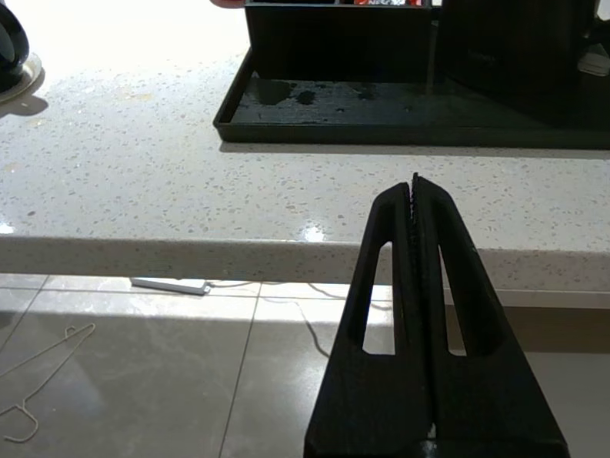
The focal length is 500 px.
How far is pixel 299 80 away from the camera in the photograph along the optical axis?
431mm

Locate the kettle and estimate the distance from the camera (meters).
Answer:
[523,15], 0.353 meters

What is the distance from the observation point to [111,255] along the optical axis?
321mm

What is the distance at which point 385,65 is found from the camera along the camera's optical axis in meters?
0.42

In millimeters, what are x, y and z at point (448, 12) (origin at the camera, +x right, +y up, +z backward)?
(119, 179, -393)

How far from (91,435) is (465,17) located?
1058 mm

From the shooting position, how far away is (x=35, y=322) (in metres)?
1.28

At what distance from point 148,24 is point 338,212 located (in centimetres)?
37.7

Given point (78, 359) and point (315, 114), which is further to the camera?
point (78, 359)

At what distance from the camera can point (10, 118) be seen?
43.6cm

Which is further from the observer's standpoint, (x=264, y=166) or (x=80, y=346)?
(x=80, y=346)

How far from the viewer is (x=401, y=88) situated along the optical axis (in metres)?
0.41

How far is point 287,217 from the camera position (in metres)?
0.31

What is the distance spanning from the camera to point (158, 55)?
0.50m

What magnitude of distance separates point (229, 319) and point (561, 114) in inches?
38.20

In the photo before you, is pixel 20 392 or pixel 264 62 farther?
pixel 20 392

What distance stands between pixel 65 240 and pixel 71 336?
101.6cm

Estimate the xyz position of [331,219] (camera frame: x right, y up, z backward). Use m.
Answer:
(0.017, 0.006, -0.306)
